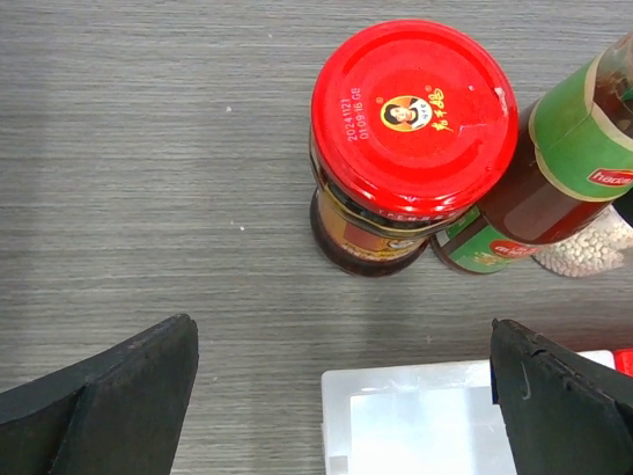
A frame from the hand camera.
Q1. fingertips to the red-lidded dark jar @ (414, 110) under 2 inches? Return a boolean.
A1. False

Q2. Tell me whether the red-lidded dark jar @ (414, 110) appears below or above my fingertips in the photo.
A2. Above

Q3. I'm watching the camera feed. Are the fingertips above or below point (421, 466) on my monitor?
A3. Above

